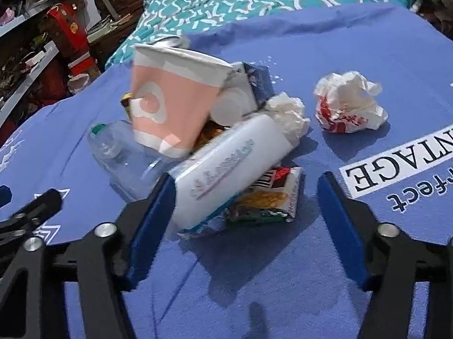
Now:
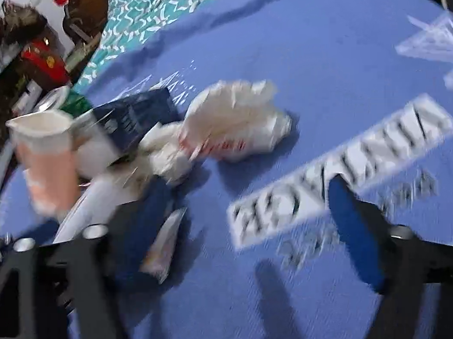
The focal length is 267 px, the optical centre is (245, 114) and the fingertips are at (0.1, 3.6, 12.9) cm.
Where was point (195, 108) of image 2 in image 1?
[343, 82]
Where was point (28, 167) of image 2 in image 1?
[144, 96]
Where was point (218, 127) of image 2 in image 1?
[350, 103]
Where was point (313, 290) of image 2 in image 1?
[417, 223]
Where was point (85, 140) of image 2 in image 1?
[232, 84]
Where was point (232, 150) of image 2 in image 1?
[353, 123]
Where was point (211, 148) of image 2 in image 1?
[343, 118]
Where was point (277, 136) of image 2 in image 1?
[381, 122]
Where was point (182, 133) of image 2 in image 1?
[326, 100]
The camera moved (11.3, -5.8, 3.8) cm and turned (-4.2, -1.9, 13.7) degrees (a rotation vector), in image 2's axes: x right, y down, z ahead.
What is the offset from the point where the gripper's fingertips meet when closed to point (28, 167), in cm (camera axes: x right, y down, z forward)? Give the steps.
Same point in image 1: (144, 96)
Lens distortion: too large to triangulate
Estimated depth ≈ 17.2 cm
Right of the camera ≈ -19.0 cm
Down from the camera ≈ 4.7 cm
From the fingertips = (right, down, depth) − fingertips = (-19.0, 4.7, 17.2) − (0.1, 3.6, 12.9) = (-19.1, 1.1, 4.3) cm
If I closed now, would that point be between the fingertips? no
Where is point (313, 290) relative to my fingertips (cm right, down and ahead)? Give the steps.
Same point in image 1: (417, 223)
Lens distortion: too large to triangulate
Estimated depth ≈ 12.2 cm
Right of the camera ≈ 3.8 cm
Down from the camera ≈ 9.8 cm
From the fingertips = (right, down, depth) − fingertips = (3.8, 9.8, 12.2) − (0.1, 3.6, 12.9) = (3.7, 6.2, -0.7) cm
If I closed now, would that point be between the fingertips? no
